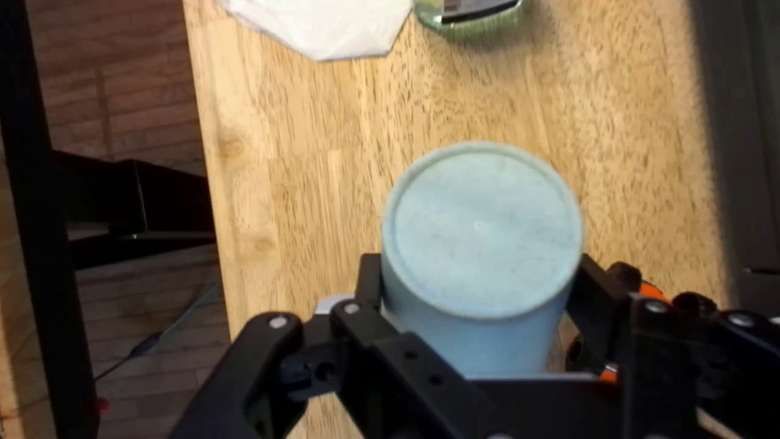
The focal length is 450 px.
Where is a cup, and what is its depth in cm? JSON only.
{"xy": [483, 221], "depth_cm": 11.7}
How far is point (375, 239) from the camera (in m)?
0.28
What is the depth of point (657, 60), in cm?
26.7
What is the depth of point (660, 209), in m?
0.27
